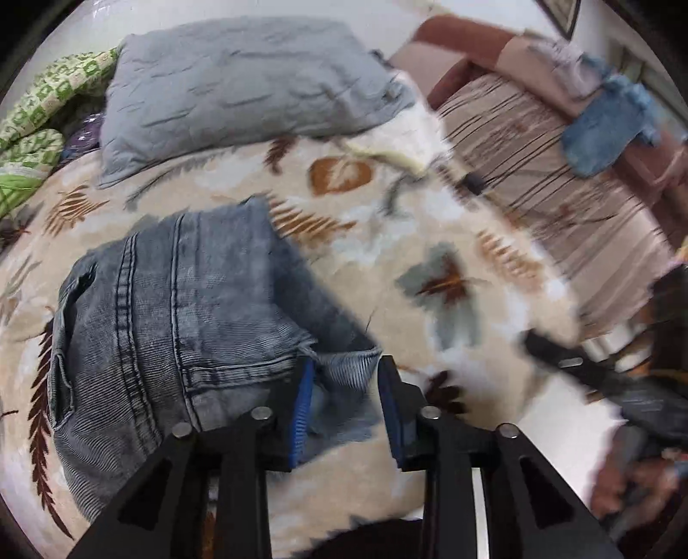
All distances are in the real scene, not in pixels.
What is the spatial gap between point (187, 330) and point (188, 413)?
0.141 ft

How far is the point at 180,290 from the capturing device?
0.129 metres

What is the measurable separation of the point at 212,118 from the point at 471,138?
614mm

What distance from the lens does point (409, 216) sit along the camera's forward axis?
324 mm

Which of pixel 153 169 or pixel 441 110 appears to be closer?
pixel 153 169

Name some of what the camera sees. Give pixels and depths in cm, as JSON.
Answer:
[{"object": "bed blanket", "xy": [387, 267], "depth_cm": 28.4}, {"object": "grey pillow", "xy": [241, 81], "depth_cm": 32.0}]

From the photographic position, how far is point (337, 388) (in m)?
0.133

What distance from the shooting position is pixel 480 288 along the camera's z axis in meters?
0.312

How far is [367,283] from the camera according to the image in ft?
0.879

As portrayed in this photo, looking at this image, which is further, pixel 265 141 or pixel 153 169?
pixel 265 141

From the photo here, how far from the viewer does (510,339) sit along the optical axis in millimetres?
275

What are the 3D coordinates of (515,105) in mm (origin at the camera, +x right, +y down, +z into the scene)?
(477, -524, 464)

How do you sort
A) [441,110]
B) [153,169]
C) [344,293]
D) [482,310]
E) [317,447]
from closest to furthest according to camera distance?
[317,447] < [344,293] < [482,310] < [153,169] < [441,110]

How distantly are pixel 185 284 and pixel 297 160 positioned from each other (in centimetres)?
36.1

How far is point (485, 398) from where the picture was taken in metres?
0.223

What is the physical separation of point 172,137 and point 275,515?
0.518 meters

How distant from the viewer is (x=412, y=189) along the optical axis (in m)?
0.421

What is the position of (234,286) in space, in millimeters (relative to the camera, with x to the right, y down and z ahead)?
(-64, -6, 148)
